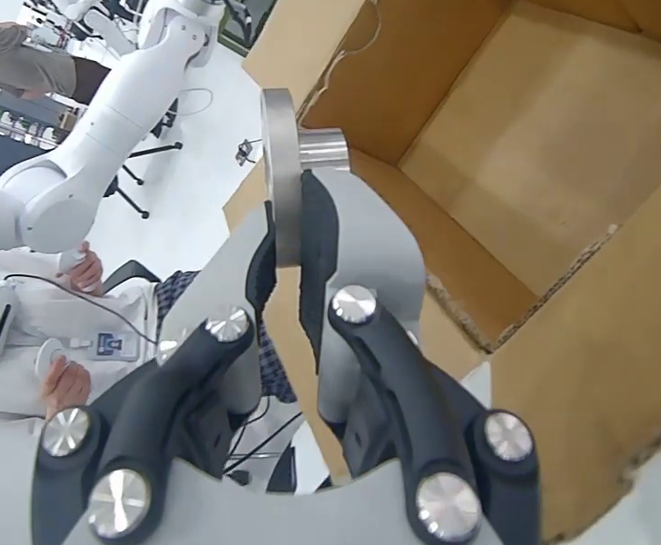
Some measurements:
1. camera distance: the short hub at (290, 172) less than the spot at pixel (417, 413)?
nope
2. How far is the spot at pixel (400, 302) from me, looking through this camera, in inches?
3.8 in
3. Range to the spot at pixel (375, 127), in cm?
47.5 cm
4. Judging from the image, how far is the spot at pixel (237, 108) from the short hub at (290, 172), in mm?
2387 mm
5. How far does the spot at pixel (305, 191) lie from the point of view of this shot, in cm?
11.5 cm
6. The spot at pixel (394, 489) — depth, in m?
0.066 m
